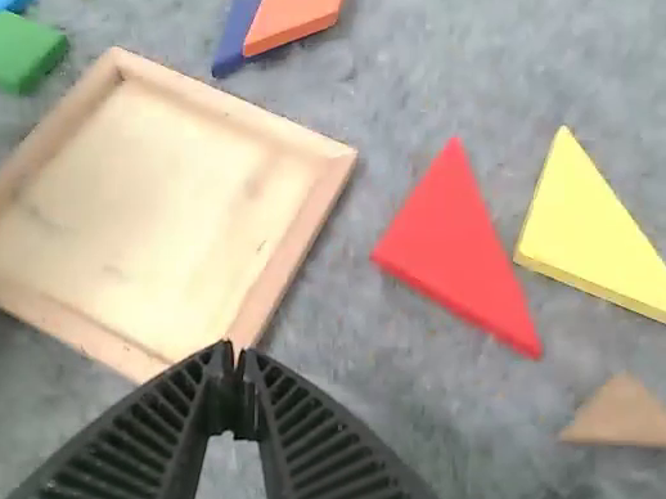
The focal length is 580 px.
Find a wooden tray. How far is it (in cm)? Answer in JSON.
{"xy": [147, 228], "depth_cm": 23.1}
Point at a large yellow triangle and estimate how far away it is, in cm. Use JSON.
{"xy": [581, 238], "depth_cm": 22.3}
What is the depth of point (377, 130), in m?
0.25
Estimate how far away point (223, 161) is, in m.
0.24
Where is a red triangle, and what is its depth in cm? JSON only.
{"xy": [441, 247], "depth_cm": 22.4}
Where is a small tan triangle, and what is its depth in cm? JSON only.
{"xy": [621, 416], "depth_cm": 19.5}
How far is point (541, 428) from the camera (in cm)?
19.6
